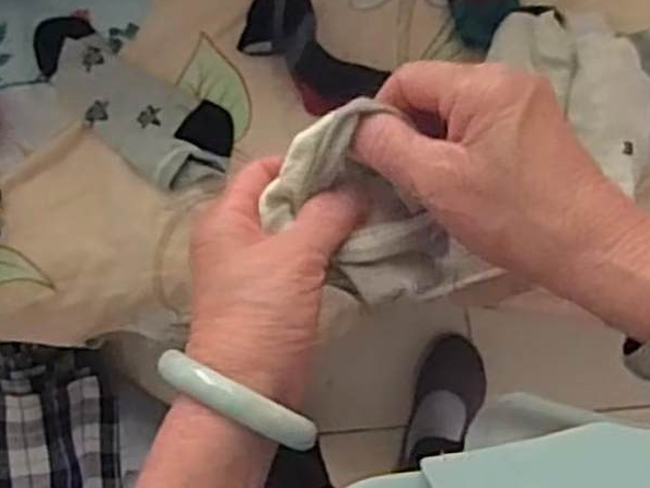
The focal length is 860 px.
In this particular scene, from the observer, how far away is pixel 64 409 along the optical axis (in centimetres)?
108.1

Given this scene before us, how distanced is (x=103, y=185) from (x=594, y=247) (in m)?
0.467

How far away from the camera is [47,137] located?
70.4 centimetres

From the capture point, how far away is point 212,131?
70.1cm

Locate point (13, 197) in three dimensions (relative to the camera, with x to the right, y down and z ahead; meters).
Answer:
(-0.262, -0.039, 0.692)

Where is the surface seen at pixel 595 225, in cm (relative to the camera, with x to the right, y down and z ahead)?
(9.8, -0.7, 33.0)

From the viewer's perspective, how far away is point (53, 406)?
41.97 inches

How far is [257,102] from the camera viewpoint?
27.86 inches

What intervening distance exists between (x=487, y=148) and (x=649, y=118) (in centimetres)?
37.9

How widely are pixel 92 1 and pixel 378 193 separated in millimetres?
436

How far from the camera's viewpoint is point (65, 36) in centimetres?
70.8

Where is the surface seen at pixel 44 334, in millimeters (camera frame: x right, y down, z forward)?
(-259, 83, 764)

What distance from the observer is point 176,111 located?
27.82 inches

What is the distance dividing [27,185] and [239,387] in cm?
43.0

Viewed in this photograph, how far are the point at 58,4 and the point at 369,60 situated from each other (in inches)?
10.73

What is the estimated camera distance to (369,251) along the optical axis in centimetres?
38.5

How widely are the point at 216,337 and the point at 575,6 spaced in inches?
19.38

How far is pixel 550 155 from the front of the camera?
33.8 centimetres
